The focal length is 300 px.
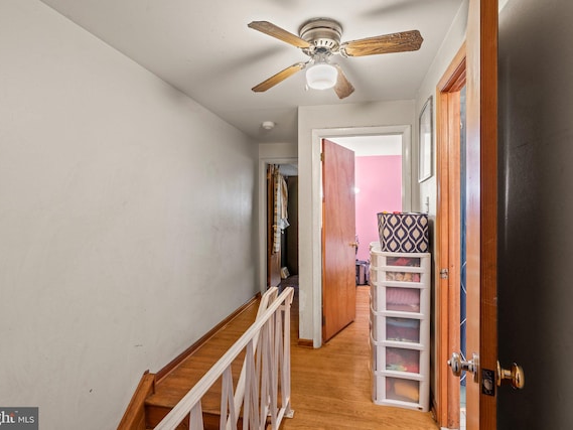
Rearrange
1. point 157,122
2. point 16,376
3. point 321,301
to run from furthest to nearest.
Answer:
1. point 321,301
2. point 157,122
3. point 16,376

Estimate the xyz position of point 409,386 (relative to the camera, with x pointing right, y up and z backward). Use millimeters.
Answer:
(827, -1151, -1989)

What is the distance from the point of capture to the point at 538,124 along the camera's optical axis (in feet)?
2.61

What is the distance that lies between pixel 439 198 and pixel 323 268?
140 cm

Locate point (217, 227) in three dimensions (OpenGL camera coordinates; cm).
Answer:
(-72, -13, -310)

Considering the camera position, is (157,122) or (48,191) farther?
(157,122)

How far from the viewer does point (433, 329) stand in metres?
1.94

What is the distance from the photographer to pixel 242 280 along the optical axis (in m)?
3.78

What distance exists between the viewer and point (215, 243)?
10.00ft

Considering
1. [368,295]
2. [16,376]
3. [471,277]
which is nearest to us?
[471,277]

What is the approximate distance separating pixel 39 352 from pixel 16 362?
9cm

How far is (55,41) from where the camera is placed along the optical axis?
4.71 ft

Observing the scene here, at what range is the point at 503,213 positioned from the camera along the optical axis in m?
1.02

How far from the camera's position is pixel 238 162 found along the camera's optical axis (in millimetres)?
3684

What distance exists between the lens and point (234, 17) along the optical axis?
58.0 inches

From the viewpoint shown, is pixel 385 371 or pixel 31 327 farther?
pixel 385 371

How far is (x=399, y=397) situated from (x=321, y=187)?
1.82m

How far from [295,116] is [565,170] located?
2609mm

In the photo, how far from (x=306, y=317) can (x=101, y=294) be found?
1.77m

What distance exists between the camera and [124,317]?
1861 mm

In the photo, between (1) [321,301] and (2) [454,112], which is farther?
(1) [321,301]

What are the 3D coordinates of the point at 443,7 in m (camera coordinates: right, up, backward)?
(0.73, 0.97, -1.38)

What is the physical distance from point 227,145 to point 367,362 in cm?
259
